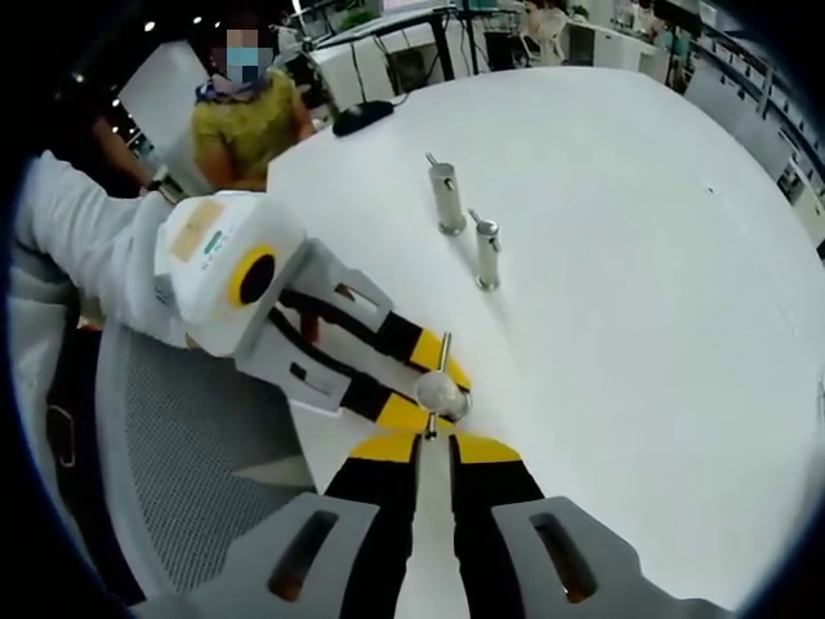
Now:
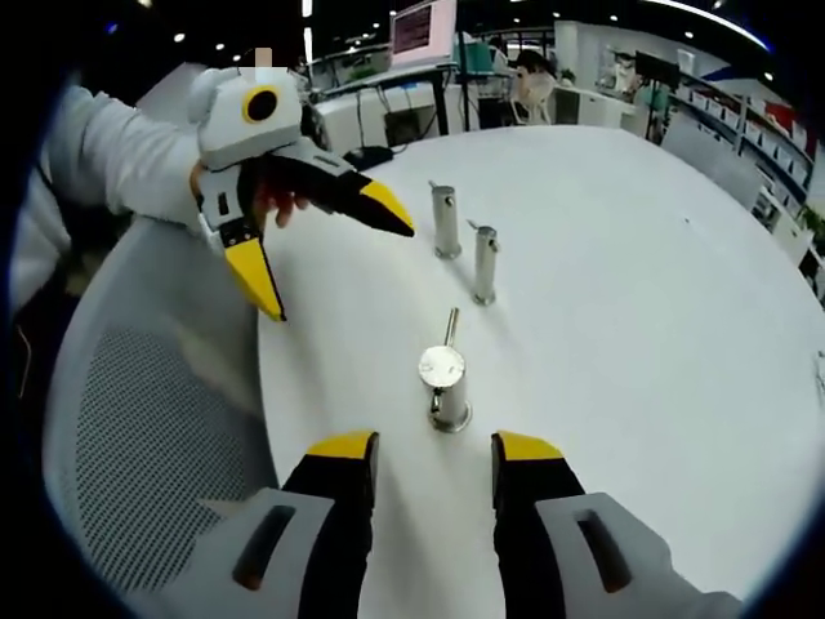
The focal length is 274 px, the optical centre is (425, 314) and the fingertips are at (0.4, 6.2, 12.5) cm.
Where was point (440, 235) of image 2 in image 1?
[442, 213]
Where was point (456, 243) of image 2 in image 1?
[461, 216]
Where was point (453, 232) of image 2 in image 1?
[455, 210]
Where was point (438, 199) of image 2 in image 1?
[437, 180]
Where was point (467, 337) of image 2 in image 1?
[468, 329]
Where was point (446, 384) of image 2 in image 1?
[438, 409]
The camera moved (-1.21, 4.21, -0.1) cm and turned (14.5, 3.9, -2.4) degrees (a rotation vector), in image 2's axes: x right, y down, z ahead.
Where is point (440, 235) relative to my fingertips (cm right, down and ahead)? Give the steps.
In image 1: (442, 213)
Lens distortion: small
Corrected for the turn = (442, 213) rotated by (-14.5, -3.9, 2.4) degrees = (425, 287)
Disparity in y = 287 - 235 = 52 px
Pixels from centre = 287 - 314 = -27 px
Depth = (focal length × move down - pixels from centre × move ahead) / disparity = (274 × 4.21 - (-27) × (-0.1)) / 52 = (1153.54 - 2.7) / 52 = 1150.84 / 52 = 22.1 cm
Right of the camera ≈ 1.3 cm
Down from the camera ≈ -6.6 cm
From the fingertips = (right, down, depth) - fingertips = (1.3, -6.6, 22.1) - (0.4, 6.2, 12.5) = (0.9, -12.8, 9.6) cm
Between the fingers? no
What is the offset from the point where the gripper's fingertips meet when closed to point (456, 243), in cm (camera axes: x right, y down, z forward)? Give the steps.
In image 1: (461, 216)
Lens distortion: small
Corrected for the turn = (461, 216) rotated by (-14.5, -3.9, 2.4) degrees = (443, 291)
Disparity in y = 291 - 243 = 48 px
Pixels from centre = 291 - 314 = -23 px
Depth = (focal length × move down - pixels from centre × move ahead) / disparity = (274 × 4.21 - (-23) × (-0.1)) / 48 = (1153.54 - 2.3) / 48 = 1151.24 / 48 = 24.0 cm
Right of the camera ≈ 2.9 cm
Down from the camera ≈ -6.4 cm
From the fingertips = (right, down, depth) - fingertips = (2.9, -6.4, 24.0) - (0.4, 6.2, 12.5) = (2.5, -12.6, 11.5) cm
Between the fingers? no
